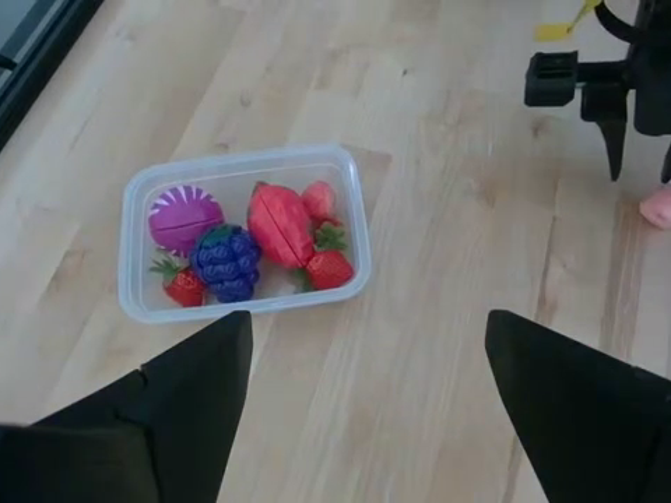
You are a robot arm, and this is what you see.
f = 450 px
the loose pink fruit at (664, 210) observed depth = 35.9 cm
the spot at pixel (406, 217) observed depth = 37.5 cm
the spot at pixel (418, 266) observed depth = 35.8 cm
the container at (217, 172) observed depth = 34.5 cm
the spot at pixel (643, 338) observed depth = 33.1 cm
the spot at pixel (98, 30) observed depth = 46.9 cm
